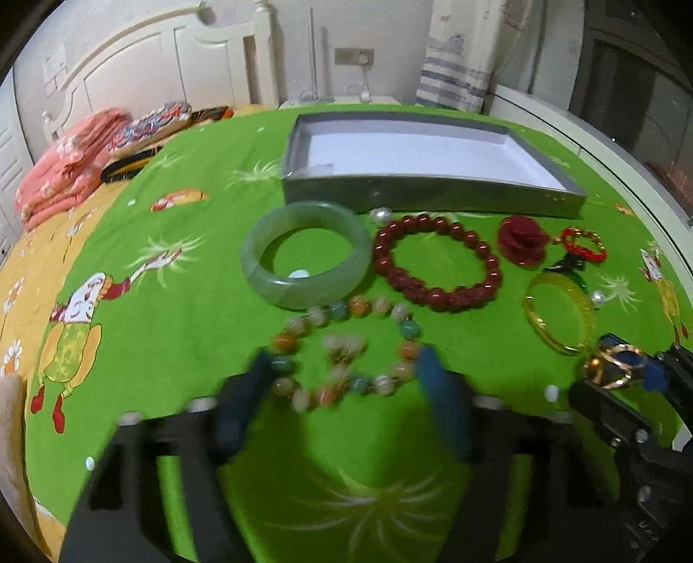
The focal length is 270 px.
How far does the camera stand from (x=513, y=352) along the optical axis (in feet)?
0.404

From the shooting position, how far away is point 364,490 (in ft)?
0.287

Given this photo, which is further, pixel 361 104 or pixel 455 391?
pixel 361 104

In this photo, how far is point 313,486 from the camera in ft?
0.291

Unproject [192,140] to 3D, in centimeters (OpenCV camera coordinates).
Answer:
(-24.5, -23.2, 33.2)

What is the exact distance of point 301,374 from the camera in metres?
0.121

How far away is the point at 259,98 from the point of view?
96.5 centimetres

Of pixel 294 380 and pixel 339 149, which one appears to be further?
pixel 339 149

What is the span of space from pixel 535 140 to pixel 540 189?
12.94 inches

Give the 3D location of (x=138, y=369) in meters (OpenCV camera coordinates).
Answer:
(-0.122, 0.050, 0.116)

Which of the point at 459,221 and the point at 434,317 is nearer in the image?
the point at 434,317

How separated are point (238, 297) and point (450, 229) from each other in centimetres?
14.5

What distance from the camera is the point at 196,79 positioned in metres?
0.804

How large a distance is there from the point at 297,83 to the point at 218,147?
0.983 m

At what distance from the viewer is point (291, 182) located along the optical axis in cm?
16.4

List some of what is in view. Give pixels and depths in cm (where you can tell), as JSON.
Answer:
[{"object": "multicoloured bead bracelet", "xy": [347, 351]}, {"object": "dark red bead bracelet", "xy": [438, 262]}, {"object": "red fabric flower", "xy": [522, 238], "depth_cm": 15.6}, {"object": "empty grey tray", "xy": [429, 193], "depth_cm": 17.8}, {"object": "jade bangle", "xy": [305, 256]}]

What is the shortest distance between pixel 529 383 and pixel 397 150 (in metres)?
0.249

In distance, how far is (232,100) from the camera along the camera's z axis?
0.936m
